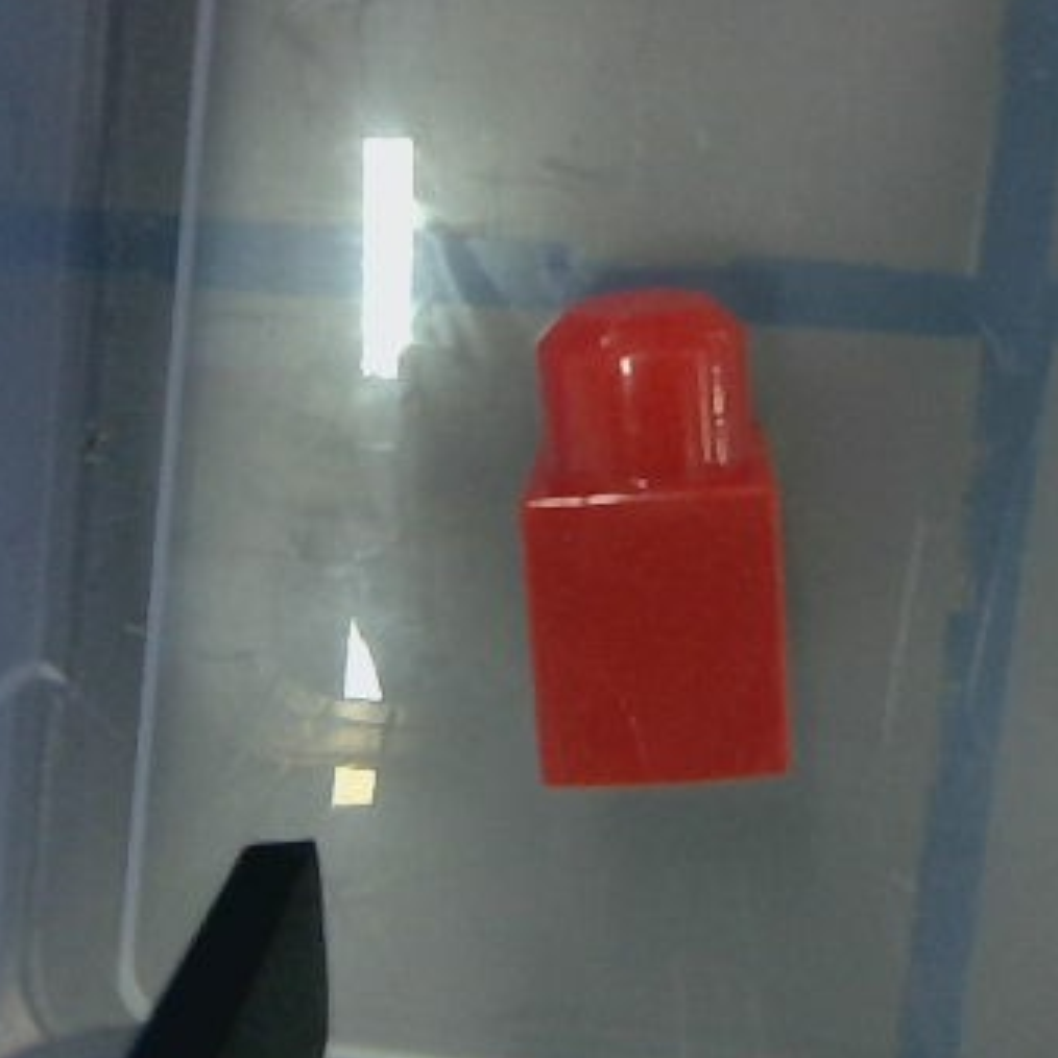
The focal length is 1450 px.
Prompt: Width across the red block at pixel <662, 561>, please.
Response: Around 2.9 cm, I'd say.

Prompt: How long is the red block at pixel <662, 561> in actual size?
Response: Roughly 5.9 cm at its longest.

